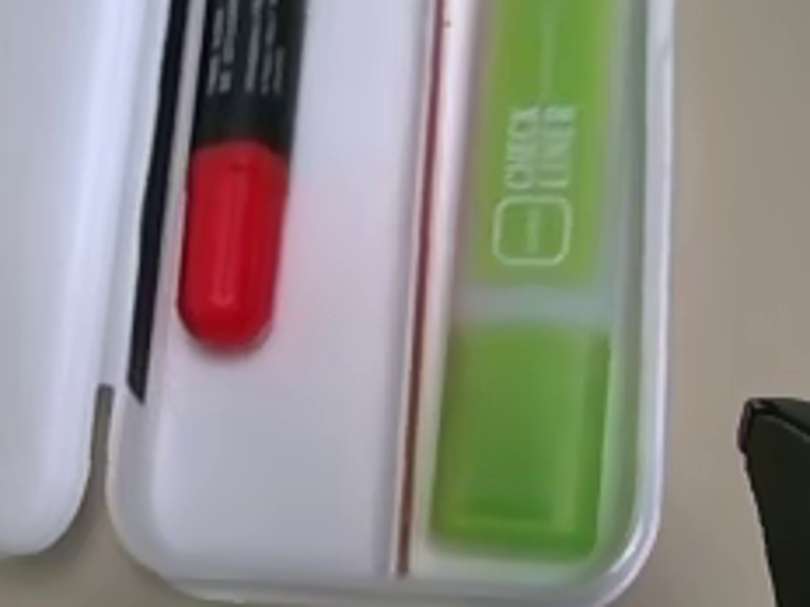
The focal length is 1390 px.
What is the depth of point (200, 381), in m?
0.24
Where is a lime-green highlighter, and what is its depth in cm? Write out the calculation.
Location: (528, 402)
Opposite edges: (463, 218), (616, 232)
Apparent span = sqrt((616 - 463)^2 + (232 - 218)^2) = 154 px
Real span: about 2.5 cm
Depth = focal length * real span / apparent span = 1390 * 2.5 / 154 = 22.6 cm
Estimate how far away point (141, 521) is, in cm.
23.3
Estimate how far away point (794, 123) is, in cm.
22.5
